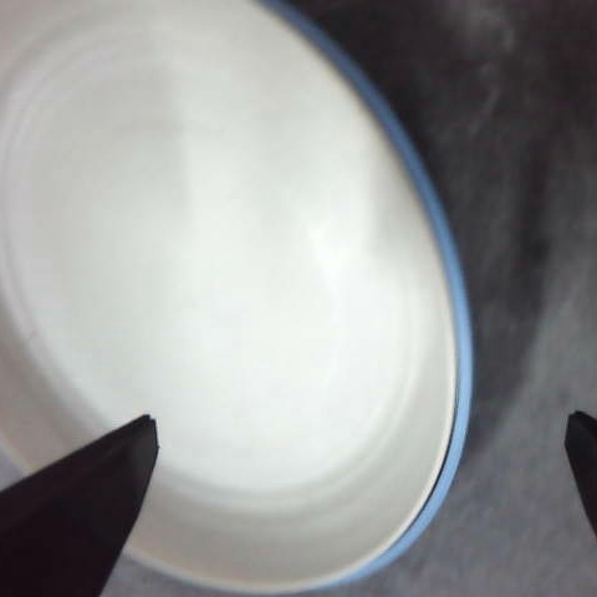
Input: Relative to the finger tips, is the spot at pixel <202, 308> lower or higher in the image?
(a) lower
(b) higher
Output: (b)
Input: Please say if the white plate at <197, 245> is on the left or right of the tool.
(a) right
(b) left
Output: (b)
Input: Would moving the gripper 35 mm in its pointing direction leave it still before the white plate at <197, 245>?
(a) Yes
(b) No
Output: (a)
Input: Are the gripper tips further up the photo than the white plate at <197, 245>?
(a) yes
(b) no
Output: (b)
